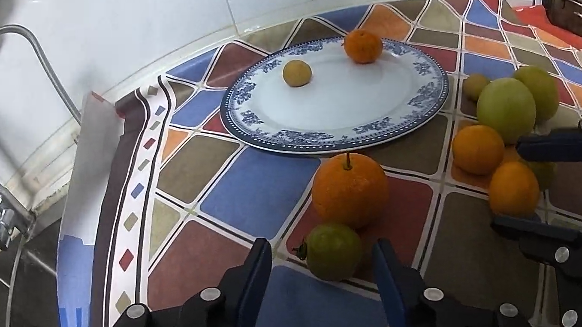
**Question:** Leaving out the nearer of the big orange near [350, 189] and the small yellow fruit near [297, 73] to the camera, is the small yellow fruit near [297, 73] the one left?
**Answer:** Yes

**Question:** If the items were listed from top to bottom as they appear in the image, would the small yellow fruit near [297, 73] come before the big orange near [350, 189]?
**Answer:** Yes

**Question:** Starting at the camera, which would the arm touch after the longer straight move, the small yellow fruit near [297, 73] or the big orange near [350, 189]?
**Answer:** The small yellow fruit

